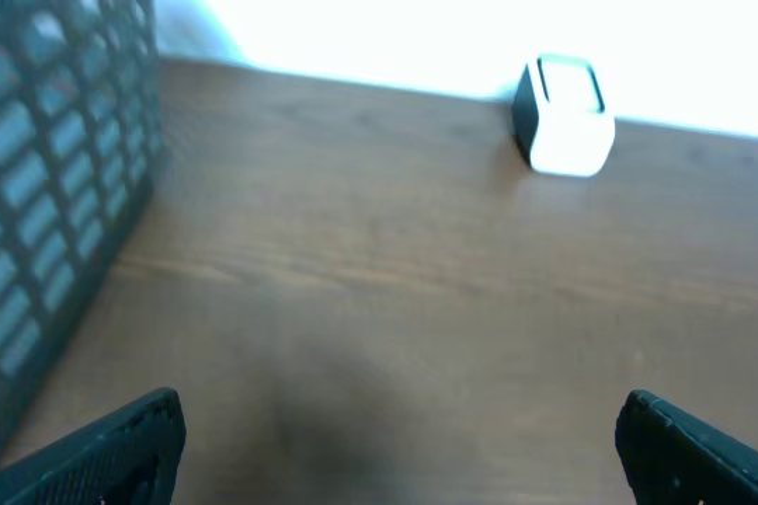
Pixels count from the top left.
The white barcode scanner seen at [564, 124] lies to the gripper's right.
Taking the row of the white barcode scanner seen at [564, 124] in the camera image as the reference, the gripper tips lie below it.
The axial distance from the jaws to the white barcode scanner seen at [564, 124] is 41.2 cm.
